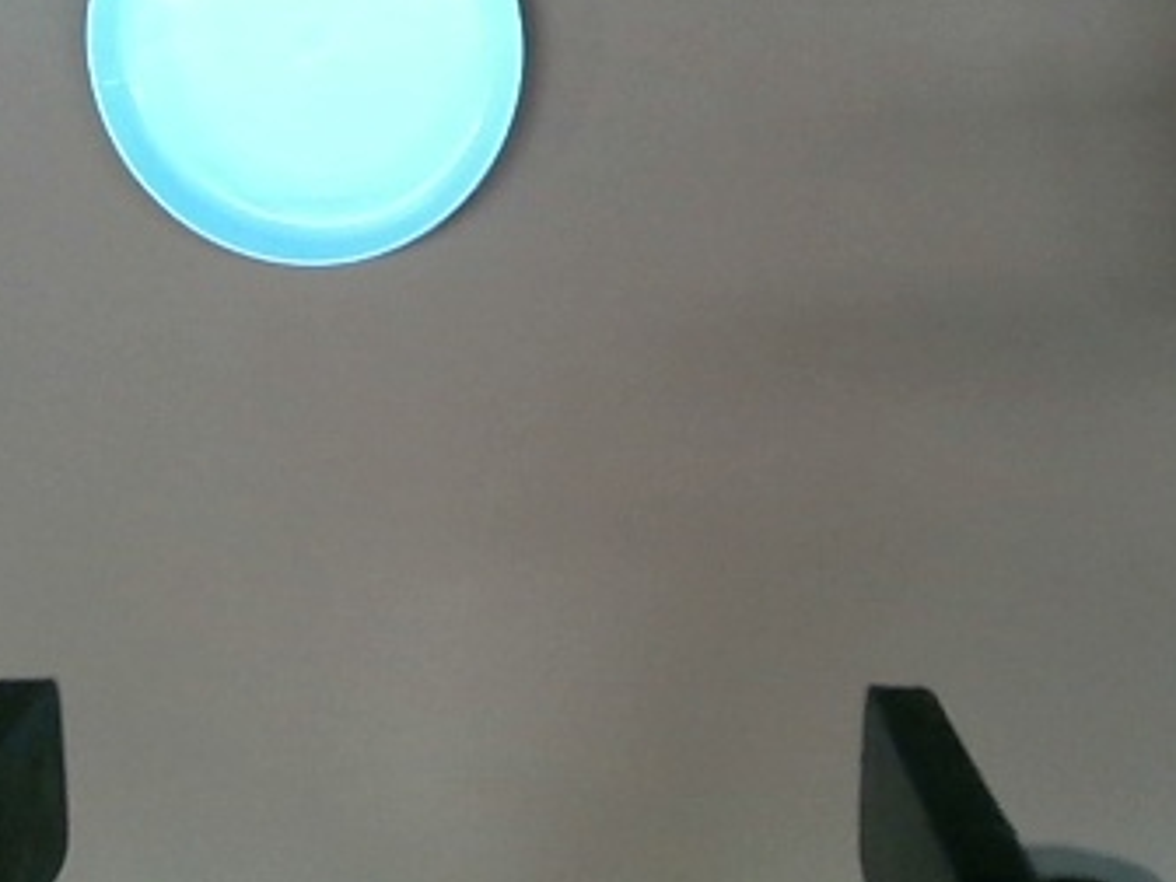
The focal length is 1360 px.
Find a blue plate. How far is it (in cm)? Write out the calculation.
Pixel: (306, 50)
Edge pixels: (89, 43), (523, 43)
Apparent span = 523 - 89 = 434 px
Actual span ~ 18.3 cm
Depth = focal length * actual span / apparent span = 1360 * 18.3 / 434 = 57.3 cm
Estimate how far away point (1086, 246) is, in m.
0.585
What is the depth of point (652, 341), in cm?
60.4
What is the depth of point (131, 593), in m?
0.646
